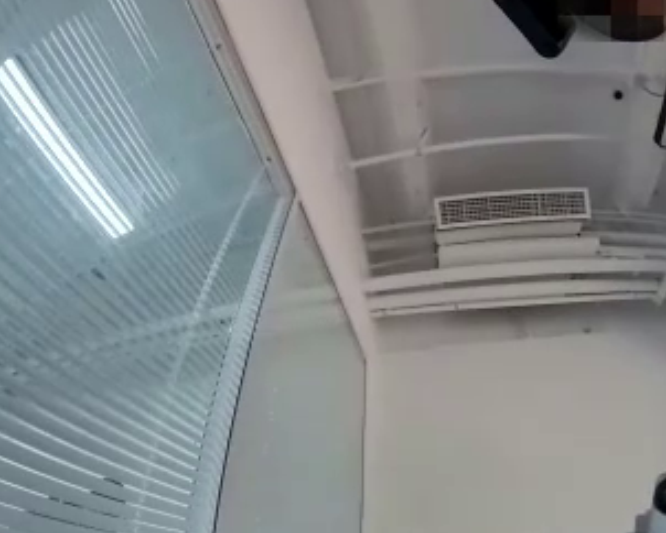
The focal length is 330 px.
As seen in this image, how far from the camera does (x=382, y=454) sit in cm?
174.6

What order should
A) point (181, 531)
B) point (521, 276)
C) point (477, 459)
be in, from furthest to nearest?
point (521, 276) > point (477, 459) > point (181, 531)

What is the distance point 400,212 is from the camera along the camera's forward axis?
97.14 inches

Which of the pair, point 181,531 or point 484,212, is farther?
point 484,212

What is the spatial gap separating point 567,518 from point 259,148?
90.37 inches

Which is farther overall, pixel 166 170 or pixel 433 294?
pixel 433 294

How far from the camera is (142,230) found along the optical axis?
1.965 ft

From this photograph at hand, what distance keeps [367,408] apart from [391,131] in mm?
1773

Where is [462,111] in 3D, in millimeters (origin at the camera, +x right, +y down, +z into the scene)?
(742, -979, 1996)

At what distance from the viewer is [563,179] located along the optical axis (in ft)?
6.930

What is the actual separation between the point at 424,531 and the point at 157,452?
63.72 inches

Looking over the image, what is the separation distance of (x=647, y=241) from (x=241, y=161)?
2.532 metres

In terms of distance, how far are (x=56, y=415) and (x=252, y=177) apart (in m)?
0.875

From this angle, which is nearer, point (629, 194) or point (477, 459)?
point (477, 459)

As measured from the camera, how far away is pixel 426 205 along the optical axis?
7.890 ft

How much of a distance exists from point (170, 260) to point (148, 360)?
208 mm

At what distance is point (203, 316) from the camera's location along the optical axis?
2.378 feet

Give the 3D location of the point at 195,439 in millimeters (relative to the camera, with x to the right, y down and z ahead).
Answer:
(-288, 328, 583)

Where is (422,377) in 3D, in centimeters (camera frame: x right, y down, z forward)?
(59.7, 71.9, 207.3)

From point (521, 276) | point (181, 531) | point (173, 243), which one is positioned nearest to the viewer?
point (181, 531)

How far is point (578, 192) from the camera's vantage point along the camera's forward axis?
180.5 centimetres

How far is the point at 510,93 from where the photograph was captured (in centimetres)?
187.5

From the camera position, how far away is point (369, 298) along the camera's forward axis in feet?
7.096
